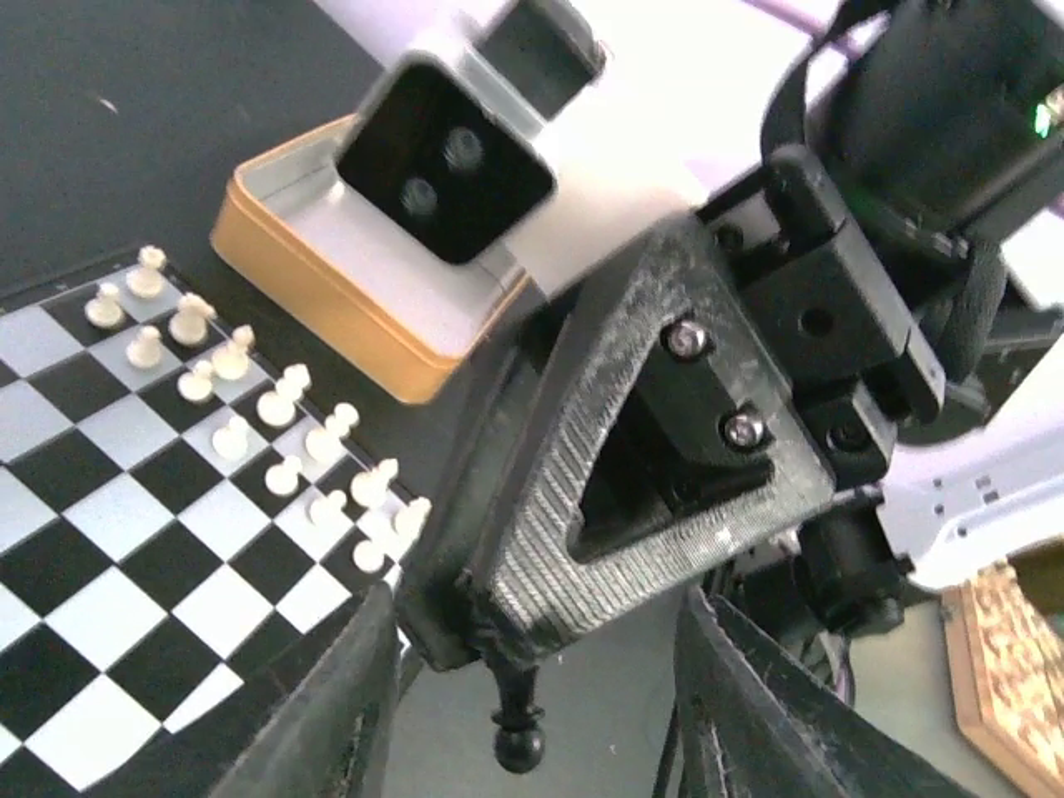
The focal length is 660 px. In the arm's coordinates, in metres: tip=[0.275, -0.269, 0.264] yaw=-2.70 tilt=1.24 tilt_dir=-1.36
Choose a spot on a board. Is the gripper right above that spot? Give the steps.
Board: pixel (160, 577)
Going straight down, the gripper lands at: (539, 628)
Gap right in the picture ~ -0.046 m
Gap up in the picture ~ 0.092 m
Picture right, in the arm's axes = (cos(yaw), sin(yaw)) = (cos(-2.70), sin(-2.70)) = (-0.904, -0.427)
Picture up, in the arm's axes = (-sin(yaw), cos(yaw)) = (0.427, -0.904)
Move = gap right * picture right + gap up * picture up = -0.046 * (-0.904, -0.427) + 0.092 * (0.427, -0.904) = (0.081, -0.064) m
Target = tip + move = (0.275, -0.269) + (0.081, -0.064) = (0.356, -0.333) m
Distance to move = sqrt(0.081**2 + (-0.064)**2) = 0.103 m
Lined up (within 0.02 m)? 0.103 >= 0.02, so no
